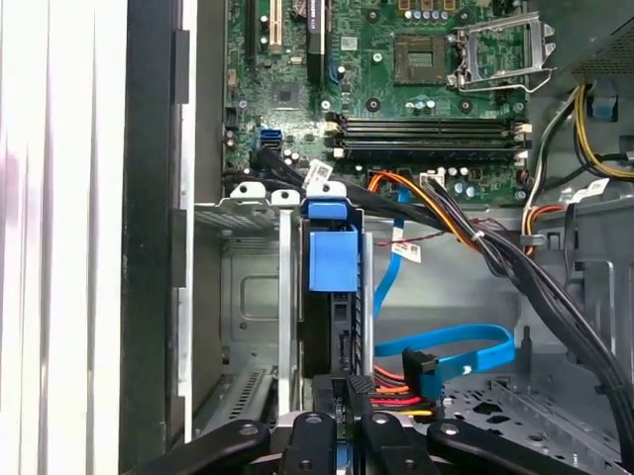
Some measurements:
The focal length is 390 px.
the disk located at [332, 327] depth:
18 centimeters.
the spot at pixel [296, 380] distance from lens:
18 centimeters.
estimated depth of the spot at pixel [184, 38]:
16 centimeters.
